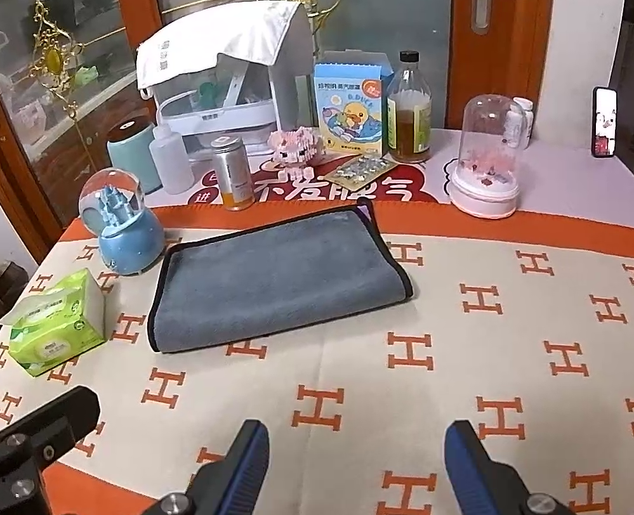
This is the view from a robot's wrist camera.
Report the depth value at the spot at <464, 65>. [cm] 68.8 cm
Q: distance between the spot at <264, 374> and the spot at <464, 65>? [cm] 69.7 cm
From the camera, how far is the spot at <290, 340>? [cm] 40.7 cm
For the spot at <631, 383> and the spot at <470, 283>, which is farther from the camera? the spot at <470, 283>
How far back from the lens is the spot at <332, 417>? [cm] 33.5 cm
Checking: how far is the spot at <264, 374> from my camera right now? [cm] 37.9 cm
The spot at <58, 328> is how far from the camera? [cm] 39.4 cm
